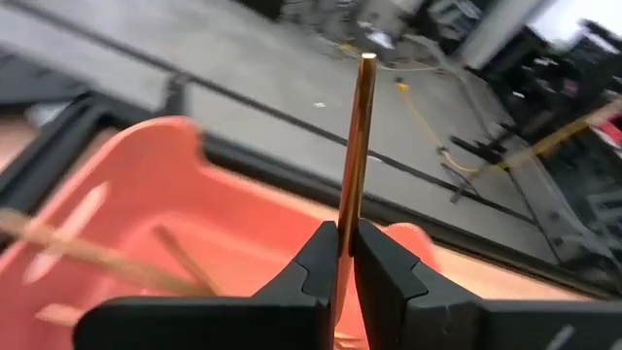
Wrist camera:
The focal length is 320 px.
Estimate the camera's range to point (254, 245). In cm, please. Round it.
Looks like 24 centimeters.
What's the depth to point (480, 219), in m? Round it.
The camera is 2.23 meters from point (480, 219).
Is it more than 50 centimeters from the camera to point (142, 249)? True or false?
false
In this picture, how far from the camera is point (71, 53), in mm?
1373 millimeters, roughly.
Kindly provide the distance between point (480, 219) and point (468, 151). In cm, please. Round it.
Estimated: 88 centimeters.
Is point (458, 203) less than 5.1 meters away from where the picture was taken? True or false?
true
